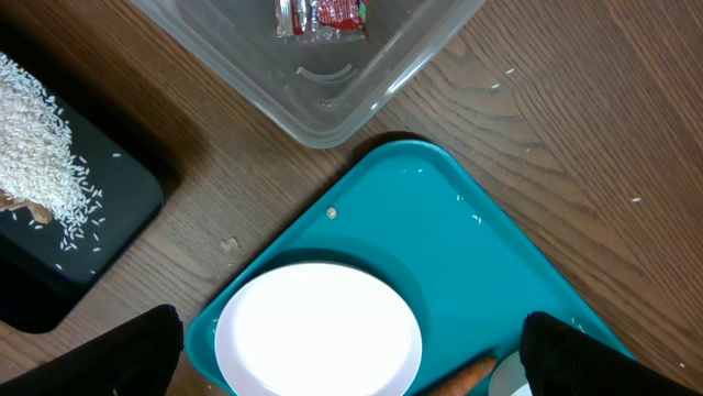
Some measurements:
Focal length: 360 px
Without touching the camera, which way should the carrot at (481, 366) be moved sideways so that it's centred horizontally in the frame?
Answer:
left
Look at the carrot at (481, 366): is the black tray at (42, 289) to its left or its right in the photo?
Answer:
left
In this photo, which way must the black tray at (42, 289) travel vertically to reach the carrot at (481, 366): up or down?
Answer:
down
If the gripper travels 0.07 metres the way it's pointing, do its fingertips stop short of the point level with the carrot at (481, 366)?
Answer:
yes
